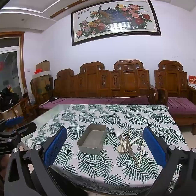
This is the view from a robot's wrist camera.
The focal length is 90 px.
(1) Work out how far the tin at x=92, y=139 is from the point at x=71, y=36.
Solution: 213.3 cm.
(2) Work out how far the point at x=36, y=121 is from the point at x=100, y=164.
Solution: 85.6 cm.
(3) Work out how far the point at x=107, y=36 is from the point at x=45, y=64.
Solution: 167.3 cm.
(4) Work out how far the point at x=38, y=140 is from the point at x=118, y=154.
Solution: 56.5 cm.
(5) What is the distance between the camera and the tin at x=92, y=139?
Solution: 53.1 cm.
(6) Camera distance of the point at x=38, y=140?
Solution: 53.4 cm.
